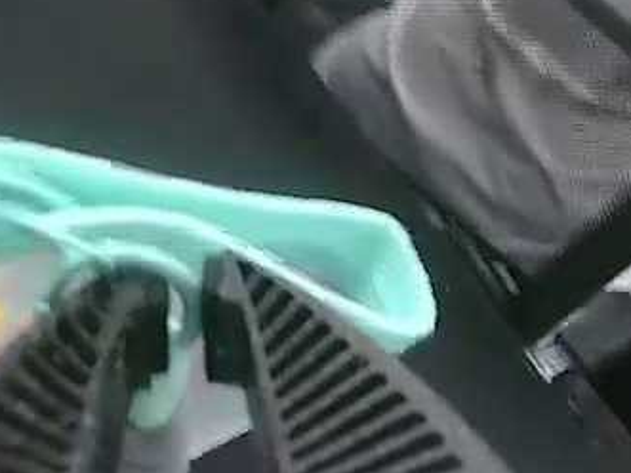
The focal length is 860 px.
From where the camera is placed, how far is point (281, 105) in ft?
1.761

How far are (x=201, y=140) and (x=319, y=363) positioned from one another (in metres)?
0.387

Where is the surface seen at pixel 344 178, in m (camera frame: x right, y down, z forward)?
(0.017, -0.035, 0.525)

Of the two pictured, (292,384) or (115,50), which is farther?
(115,50)

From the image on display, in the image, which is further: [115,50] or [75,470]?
[115,50]

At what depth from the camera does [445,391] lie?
460 millimetres

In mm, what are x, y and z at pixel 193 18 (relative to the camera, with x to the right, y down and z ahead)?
(-79, -141, 546)

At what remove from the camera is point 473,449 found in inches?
3.64

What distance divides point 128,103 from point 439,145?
13.48 inches

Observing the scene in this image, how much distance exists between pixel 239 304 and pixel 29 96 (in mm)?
353

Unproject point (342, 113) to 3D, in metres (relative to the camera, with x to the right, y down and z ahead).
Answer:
(0.018, -0.081, 0.568)

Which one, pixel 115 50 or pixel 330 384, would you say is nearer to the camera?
pixel 330 384

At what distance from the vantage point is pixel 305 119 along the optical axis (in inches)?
21.36

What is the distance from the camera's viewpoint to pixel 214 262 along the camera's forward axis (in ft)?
0.433

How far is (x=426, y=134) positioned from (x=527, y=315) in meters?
0.170

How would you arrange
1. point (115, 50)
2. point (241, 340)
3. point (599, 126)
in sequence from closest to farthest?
point (241, 340) < point (115, 50) < point (599, 126)

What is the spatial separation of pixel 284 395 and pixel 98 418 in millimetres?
21

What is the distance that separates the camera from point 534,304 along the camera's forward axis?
0.692 m

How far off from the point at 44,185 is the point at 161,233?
19 mm

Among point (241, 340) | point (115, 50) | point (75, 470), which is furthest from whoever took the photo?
point (115, 50)

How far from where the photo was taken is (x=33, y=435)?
91mm

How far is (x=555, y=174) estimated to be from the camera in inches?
25.90

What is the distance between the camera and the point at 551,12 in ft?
2.087
